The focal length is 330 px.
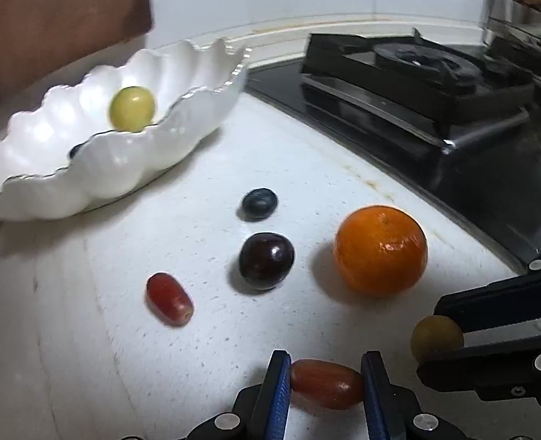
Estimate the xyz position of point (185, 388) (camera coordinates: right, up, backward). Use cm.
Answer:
(-4.0, -7.2, -12.9)

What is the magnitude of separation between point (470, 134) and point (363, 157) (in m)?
0.105

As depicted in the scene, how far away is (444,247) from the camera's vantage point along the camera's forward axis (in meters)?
0.170

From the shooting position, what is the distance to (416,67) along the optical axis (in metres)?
0.270

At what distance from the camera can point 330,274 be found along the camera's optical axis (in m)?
0.166

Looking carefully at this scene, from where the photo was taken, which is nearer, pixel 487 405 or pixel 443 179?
pixel 487 405

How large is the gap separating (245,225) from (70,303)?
12.1 centimetres

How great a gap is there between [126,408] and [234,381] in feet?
0.180

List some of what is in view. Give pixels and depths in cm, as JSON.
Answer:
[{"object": "white counter", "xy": [62, 394], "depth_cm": 12.9}, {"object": "oblong red grape", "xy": [326, 384], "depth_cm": 10.9}]

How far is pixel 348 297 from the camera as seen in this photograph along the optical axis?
15.4 centimetres

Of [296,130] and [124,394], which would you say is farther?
[296,130]

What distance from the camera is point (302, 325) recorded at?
0.479 feet

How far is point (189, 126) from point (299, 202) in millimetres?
89

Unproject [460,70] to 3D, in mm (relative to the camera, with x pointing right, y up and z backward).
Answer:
(190, 170, -282)

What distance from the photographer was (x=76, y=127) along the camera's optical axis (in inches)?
13.08

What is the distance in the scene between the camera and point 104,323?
159mm

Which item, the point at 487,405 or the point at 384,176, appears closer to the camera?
the point at 487,405

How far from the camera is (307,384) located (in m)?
0.112
